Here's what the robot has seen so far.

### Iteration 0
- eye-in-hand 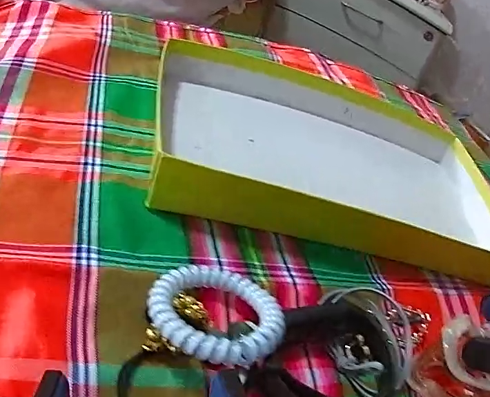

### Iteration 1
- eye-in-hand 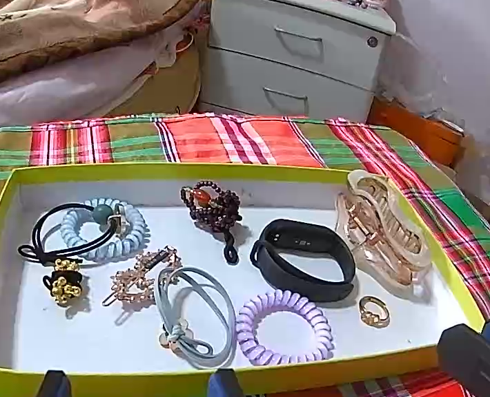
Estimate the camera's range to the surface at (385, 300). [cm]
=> 26.4 centimeters
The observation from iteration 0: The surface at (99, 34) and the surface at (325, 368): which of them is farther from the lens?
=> The surface at (99, 34)
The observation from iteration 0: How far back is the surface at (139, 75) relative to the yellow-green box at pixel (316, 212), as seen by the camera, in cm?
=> 8.7 centimeters
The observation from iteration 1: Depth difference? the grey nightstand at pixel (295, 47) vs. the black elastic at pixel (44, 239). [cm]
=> 64.5 centimeters
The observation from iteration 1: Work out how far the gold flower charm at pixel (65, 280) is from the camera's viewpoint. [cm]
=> 19.9 centimeters
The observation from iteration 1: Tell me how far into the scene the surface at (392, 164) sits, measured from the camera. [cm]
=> 41.9 centimeters
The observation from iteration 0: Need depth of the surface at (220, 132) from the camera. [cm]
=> 27.7 centimeters
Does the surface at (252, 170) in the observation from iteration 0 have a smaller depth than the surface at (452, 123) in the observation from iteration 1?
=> Yes
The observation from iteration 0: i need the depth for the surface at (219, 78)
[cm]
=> 31.9 centimeters
